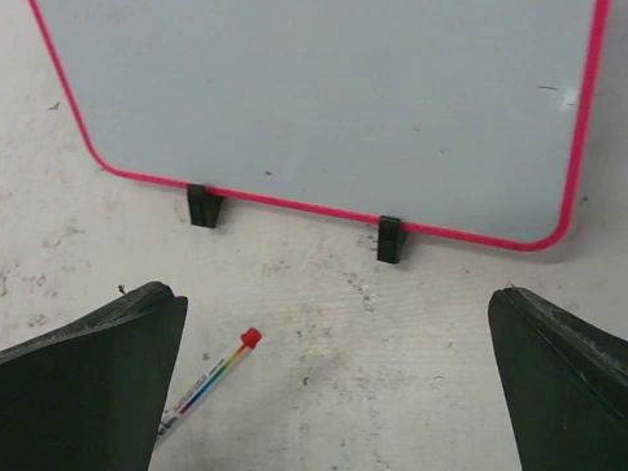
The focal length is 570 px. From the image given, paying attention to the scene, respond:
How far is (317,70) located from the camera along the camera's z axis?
0.309 m

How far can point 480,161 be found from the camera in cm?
29.6

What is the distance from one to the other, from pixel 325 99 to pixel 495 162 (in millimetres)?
100

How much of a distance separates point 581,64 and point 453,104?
0.210ft

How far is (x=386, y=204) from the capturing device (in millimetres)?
342

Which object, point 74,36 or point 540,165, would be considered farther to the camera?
point 74,36

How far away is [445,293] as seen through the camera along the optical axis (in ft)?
1.155

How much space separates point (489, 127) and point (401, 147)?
5.1 centimetres

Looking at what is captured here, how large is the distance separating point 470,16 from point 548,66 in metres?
0.043

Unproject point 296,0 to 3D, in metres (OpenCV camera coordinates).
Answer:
(-0.009, -0.122, 0.290)

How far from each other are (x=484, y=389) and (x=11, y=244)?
403 millimetres

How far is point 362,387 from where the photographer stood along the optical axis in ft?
1.169

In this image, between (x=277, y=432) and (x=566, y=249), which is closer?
(x=566, y=249)

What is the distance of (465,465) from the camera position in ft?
1.063

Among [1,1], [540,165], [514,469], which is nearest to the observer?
[540,165]

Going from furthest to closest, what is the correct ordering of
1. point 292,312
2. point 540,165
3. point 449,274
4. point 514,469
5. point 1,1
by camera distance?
1. point 1,1
2. point 292,312
3. point 449,274
4. point 514,469
5. point 540,165

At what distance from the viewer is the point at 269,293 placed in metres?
0.396

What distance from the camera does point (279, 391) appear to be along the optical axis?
1.231ft

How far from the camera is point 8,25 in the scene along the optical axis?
1.869 feet

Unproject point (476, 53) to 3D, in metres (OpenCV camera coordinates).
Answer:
(0.078, -0.087, 0.264)

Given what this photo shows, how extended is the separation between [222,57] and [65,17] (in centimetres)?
11.8

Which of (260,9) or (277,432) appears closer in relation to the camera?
(260,9)

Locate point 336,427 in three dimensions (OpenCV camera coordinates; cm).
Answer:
(1.5, 12.0, 35.6)
